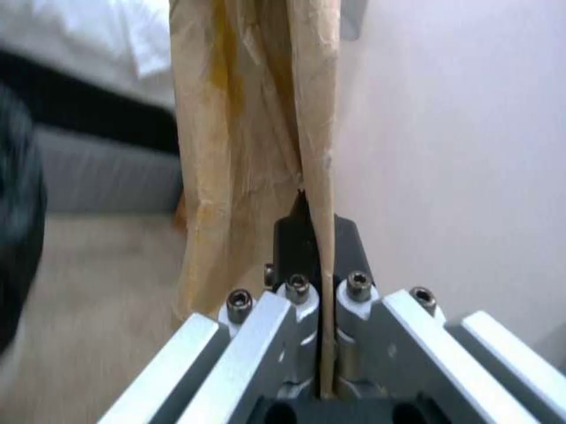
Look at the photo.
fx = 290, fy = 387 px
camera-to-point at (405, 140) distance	1.048m
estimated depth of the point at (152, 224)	1.035m
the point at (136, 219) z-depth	1.006m
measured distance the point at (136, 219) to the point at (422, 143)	1.038m
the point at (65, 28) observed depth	0.650m
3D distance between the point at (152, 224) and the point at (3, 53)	0.527m
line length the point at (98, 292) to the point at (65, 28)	0.468m
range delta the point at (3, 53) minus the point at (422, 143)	-0.409m
